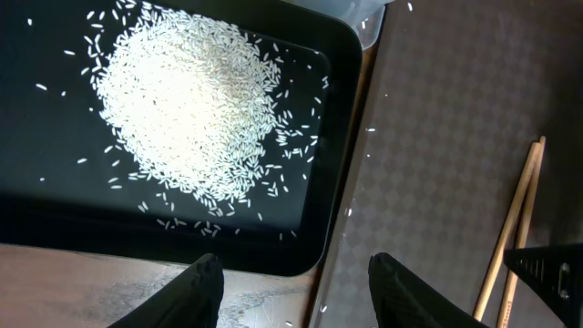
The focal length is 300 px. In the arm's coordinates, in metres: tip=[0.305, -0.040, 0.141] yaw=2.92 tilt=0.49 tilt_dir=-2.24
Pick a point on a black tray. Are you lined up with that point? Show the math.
Black tray: at (66, 213)
Where the gripper would land: (250, 202)
Offset right in the picture ≈ -0.134 m
Offset up in the picture ≈ -0.006 m
Picture right, in the arm's axes = (cos(yaw), sin(yaw)) = (cos(2.92), sin(2.92)) = (-0.976, 0.220)
Picture up, in the arm's axes = (-sin(yaw), cos(yaw)) = (-0.220, -0.976)
Move = offset right × picture right + offset up × picture up = -0.134 × (-0.976, 0.220) + (-0.006) × (-0.220, -0.976) = (0.132, -0.024) m
Goal = tip + move = (0.305, -0.040) + (0.132, -0.024) = (0.437, -0.064) m
Length of the move = √(0.132² + (-0.024)²) = 0.134 m
Lined up (within 0.02 m)? 0.134 ≥ 0.02, so no
